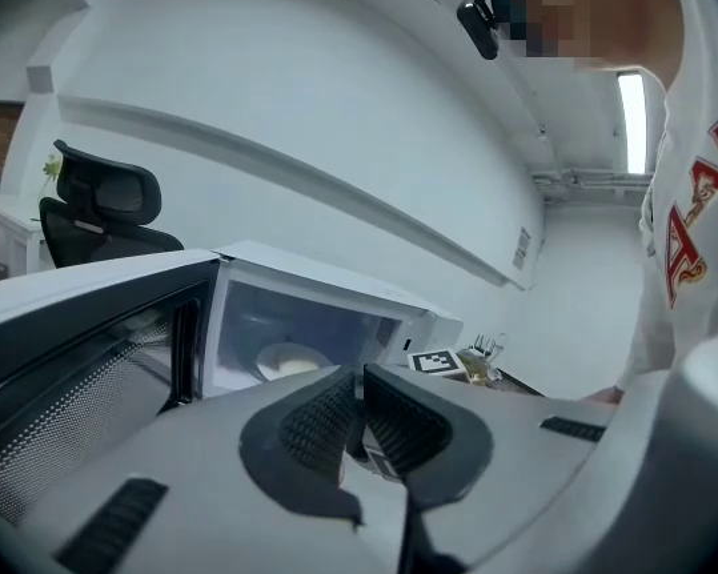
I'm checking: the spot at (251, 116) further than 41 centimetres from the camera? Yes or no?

yes

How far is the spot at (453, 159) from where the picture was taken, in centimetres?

148 centimetres

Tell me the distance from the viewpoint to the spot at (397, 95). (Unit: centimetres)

112 centimetres

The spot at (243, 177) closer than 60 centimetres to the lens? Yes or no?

no

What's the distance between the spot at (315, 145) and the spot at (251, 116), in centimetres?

42 centimetres

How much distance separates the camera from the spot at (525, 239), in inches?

92 inches

